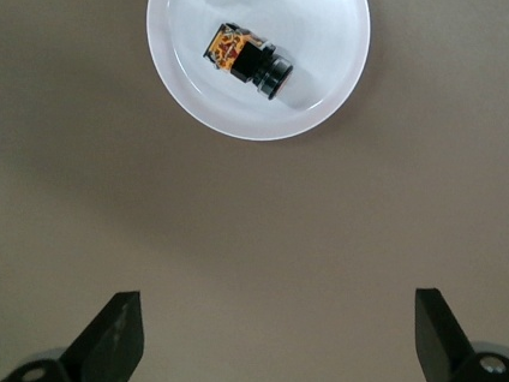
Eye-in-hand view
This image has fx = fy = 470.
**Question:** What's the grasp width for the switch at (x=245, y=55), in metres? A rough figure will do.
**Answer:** 0.04 metres.

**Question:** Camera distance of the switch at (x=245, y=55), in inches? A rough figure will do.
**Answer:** 15 inches.

